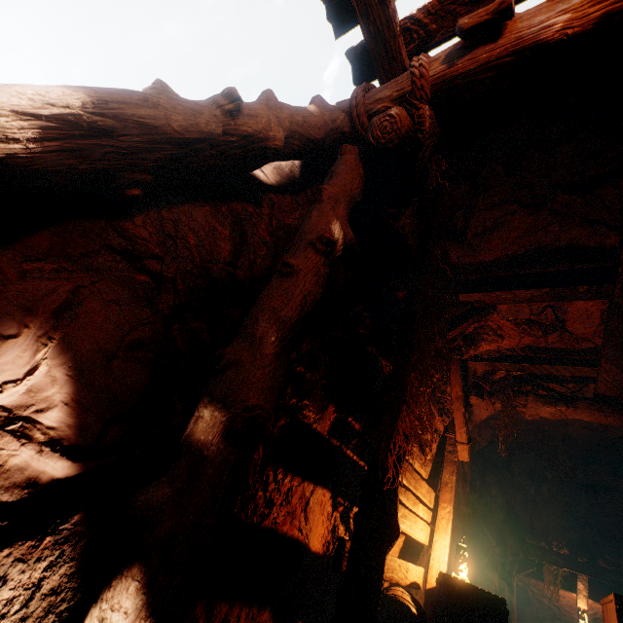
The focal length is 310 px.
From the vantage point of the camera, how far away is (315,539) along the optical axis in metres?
3.49

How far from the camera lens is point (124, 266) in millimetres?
1492

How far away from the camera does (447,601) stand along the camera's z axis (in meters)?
3.24

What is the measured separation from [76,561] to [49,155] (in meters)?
1.58

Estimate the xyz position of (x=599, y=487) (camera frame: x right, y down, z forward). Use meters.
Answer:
(7.95, 4.86, 8.61)

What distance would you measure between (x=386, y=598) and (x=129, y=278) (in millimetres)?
4088

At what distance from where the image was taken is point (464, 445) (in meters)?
5.06

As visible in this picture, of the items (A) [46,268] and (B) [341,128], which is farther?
(B) [341,128]

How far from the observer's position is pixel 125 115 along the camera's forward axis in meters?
1.29

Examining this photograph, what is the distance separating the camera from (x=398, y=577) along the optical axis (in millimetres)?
3650

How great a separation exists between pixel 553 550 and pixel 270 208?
1474cm

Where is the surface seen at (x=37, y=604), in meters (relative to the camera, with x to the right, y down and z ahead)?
(-0.98, 1.04, 1.11)

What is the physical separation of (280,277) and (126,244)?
931mm

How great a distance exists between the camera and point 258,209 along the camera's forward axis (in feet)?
7.80

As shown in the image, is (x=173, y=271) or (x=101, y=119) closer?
(x=101, y=119)

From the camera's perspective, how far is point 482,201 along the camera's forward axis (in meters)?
3.36

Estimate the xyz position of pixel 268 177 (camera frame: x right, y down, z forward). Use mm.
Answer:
(-386, -1194, 2779)

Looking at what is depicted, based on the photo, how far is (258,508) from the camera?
8.10 ft

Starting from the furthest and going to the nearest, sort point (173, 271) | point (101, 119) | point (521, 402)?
point (521, 402)
point (173, 271)
point (101, 119)

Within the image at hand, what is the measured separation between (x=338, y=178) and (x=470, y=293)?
97.8 inches

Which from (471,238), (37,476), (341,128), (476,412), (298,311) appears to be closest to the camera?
(37,476)

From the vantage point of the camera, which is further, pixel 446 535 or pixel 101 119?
pixel 446 535

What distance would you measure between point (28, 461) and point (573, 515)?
44.9ft
